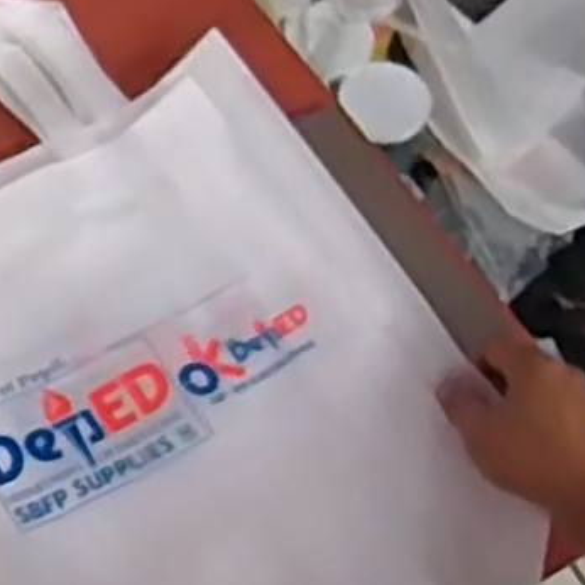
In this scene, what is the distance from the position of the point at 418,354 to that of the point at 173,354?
0.15m

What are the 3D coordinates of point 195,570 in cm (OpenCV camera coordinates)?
(-5.5, 15.7, 64.7)

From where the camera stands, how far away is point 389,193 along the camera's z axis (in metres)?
0.78

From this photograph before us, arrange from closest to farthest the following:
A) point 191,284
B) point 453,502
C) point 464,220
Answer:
1. point 453,502
2. point 191,284
3. point 464,220

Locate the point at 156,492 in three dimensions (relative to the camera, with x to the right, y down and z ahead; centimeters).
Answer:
(-7.9, 11.7, 66.8)

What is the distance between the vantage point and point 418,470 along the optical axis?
696 millimetres

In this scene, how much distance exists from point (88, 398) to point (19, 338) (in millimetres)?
60

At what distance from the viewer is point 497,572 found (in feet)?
2.21

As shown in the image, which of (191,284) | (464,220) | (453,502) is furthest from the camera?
(464,220)

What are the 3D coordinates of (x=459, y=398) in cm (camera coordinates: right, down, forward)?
(9.9, 6.4, 70.9)

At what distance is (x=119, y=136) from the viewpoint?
80.5cm

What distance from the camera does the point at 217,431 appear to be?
0.70 metres

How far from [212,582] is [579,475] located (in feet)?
0.68

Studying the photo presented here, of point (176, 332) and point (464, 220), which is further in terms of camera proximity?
point (464, 220)

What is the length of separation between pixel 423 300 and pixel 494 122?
0.65 meters

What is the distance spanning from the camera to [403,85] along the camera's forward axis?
1282mm

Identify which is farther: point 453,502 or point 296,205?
point 296,205

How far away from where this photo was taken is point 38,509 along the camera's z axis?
0.65m

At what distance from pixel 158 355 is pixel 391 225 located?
174mm

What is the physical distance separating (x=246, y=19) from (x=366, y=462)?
356mm

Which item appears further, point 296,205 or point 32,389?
point 296,205

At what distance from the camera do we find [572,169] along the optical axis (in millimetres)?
1415

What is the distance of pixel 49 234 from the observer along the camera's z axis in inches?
30.09
